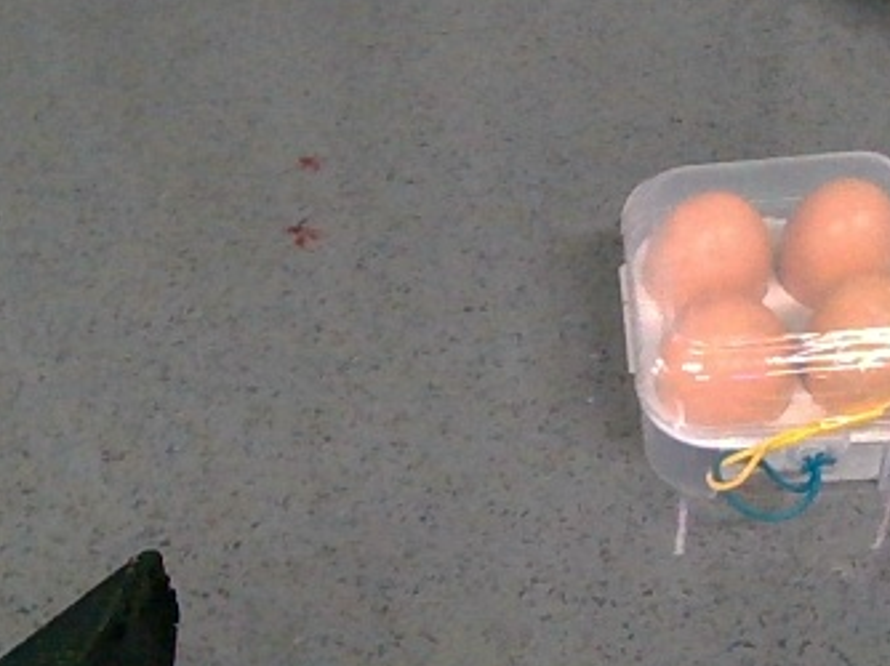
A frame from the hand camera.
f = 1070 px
Query: Would a leftward sideways sweep of the gripper, in the camera's view, be the direction that could clip the topmost egg at (846, 233)?
Result: no
Query: A stop to keep the topmost egg at (846, 233) from being dragged toward the gripper should go on which side of the topmost egg at (846, 233), left or right, in the camera's view?
Result: left
